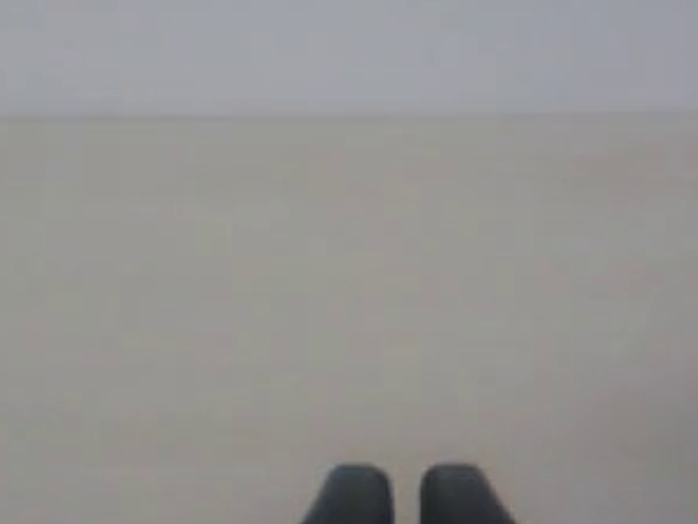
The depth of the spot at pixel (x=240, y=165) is 62.3 cm.
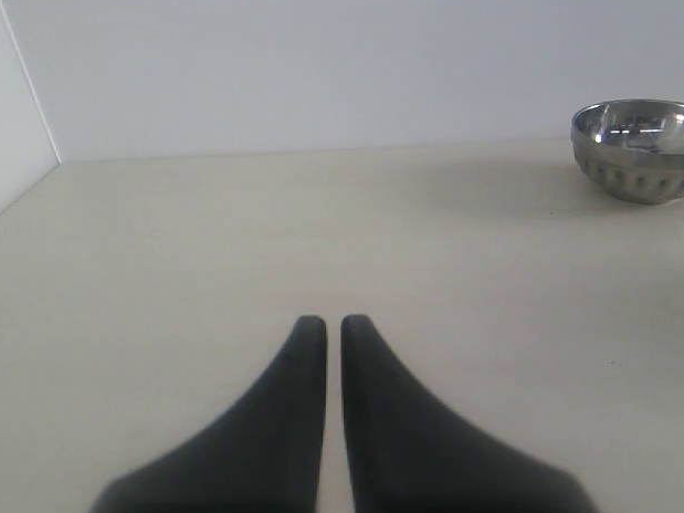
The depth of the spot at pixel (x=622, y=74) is 59.8 cm.
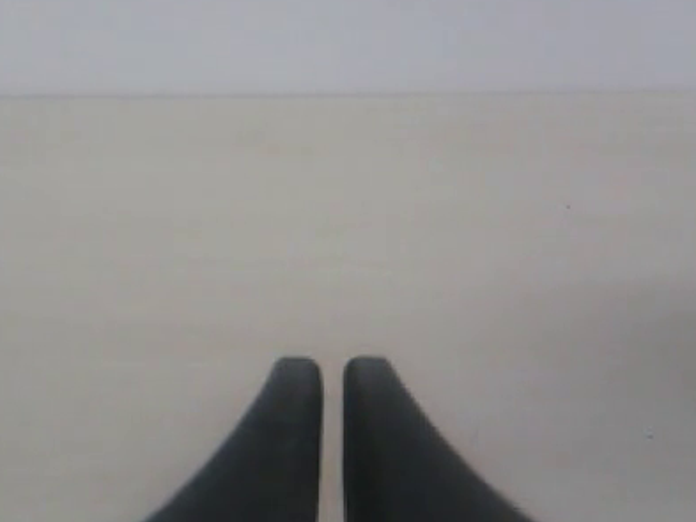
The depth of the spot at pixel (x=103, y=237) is 49.7 cm.
